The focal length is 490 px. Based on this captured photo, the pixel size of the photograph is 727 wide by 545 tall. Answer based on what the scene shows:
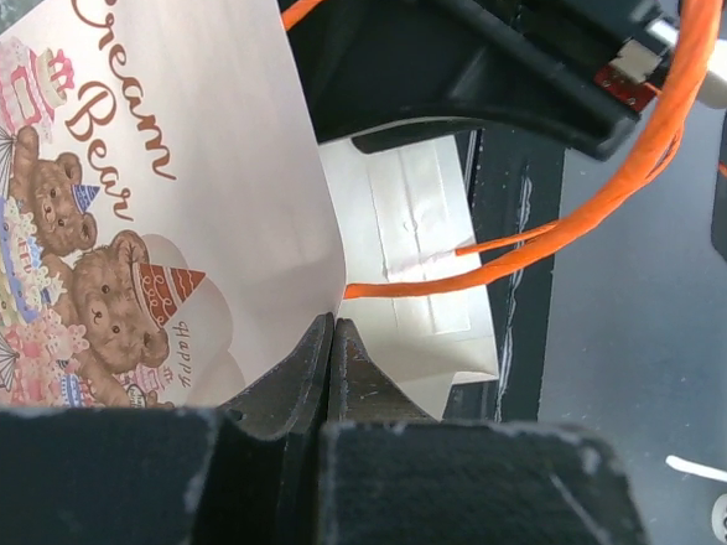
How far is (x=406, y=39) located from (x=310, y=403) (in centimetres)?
9.6

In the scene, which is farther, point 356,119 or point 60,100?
point 60,100

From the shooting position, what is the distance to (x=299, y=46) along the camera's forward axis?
0.462ft

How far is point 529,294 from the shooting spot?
1.711ft

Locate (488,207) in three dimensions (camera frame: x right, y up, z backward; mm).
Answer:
(131, 68, -509)

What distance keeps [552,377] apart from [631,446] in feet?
0.495

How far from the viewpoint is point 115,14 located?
0.150 meters

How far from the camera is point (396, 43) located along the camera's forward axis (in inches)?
5.02

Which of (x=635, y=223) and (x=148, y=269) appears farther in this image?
(x=635, y=223)

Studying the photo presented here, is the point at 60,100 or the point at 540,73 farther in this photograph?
the point at 60,100

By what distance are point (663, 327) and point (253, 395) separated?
2.164 feet

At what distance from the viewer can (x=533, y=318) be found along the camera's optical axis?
52.2 centimetres

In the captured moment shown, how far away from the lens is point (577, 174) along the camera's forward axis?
56.4cm

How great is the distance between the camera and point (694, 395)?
0.628m

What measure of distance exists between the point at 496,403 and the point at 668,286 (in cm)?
30.7

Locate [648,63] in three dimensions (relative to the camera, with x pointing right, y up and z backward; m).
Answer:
(0.069, 0.051, -0.118)

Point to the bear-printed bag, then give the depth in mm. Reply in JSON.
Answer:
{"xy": [186, 157], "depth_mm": 155}

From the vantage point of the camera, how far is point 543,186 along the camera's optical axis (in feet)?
1.772
